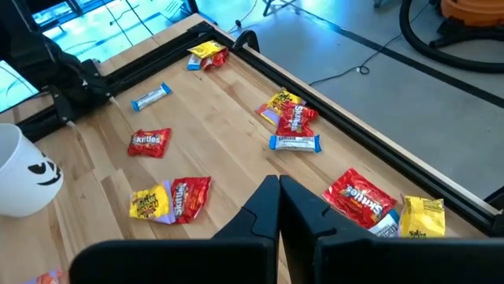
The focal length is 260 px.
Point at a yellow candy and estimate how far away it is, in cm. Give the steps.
Pixel: (150, 204)
Opposite edges: (129, 211), (169, 197)
Size in the image = sqrt((169 - 129)^2 + (211 - 197)^2) = 42 px
True size ≈ 7.3 cm
Distance = focal length * true size / size in the image = 260 * 7.3 / 42 = 45.2 cm
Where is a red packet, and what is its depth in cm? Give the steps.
Pixel: (190, 188)
Opposite edges: (173, 201), (206, 199)
Size in the image = sqrt((206 - 173)^2 + (201 - 199)^2) = 33 px
True size ≈ 5.6 cm
Distance = focal length * true size / size in the image = 260 * 5.6 / 33 = 44.1 cm
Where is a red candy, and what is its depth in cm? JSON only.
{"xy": [361, 201], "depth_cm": 37.9}
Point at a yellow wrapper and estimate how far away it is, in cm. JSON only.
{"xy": [422, 216], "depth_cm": 34.2}
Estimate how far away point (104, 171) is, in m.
0.500
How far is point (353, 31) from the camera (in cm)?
204.2
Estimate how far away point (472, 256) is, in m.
0.035
